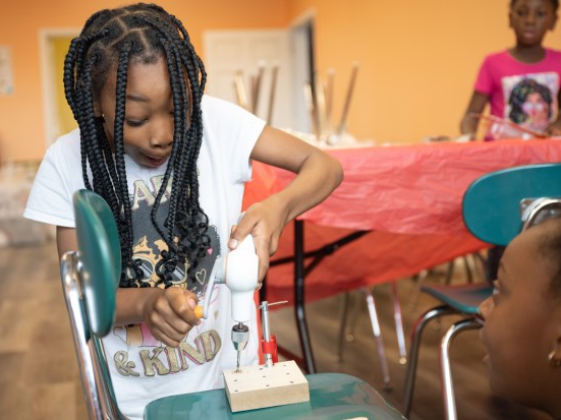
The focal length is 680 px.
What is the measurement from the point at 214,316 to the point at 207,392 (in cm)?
25

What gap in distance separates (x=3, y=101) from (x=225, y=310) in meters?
6.83

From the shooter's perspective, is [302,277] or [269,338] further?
[302,277]

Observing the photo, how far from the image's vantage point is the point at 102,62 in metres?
0.86

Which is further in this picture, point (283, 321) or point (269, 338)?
point (283, 321)

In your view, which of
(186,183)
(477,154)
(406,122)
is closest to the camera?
(186,183)

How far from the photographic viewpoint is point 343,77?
18.7ft

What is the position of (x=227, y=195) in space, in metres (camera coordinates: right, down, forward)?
(-0.08, -0.02, 1.01)

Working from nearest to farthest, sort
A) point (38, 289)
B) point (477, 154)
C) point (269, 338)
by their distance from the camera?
point (269, 338) < point (477, 154) < point (38, 289)

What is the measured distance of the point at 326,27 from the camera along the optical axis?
239 inches

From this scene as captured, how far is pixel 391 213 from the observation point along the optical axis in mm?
1533

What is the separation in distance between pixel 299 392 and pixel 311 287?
1303 mm

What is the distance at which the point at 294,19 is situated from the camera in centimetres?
719

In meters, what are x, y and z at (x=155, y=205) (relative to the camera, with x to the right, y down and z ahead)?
(-0.17, -0.01, 0.93)

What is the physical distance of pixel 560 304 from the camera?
2.19 ft

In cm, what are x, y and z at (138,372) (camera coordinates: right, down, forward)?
(-21, 24, 99)

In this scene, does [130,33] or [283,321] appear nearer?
[130,33]

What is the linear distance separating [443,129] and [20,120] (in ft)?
16.3

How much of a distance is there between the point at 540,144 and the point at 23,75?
21.7ft

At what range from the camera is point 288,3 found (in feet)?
24.7

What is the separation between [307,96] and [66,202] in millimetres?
2380

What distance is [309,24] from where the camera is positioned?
7357 mm

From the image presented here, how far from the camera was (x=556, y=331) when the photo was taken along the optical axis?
67 centimetres
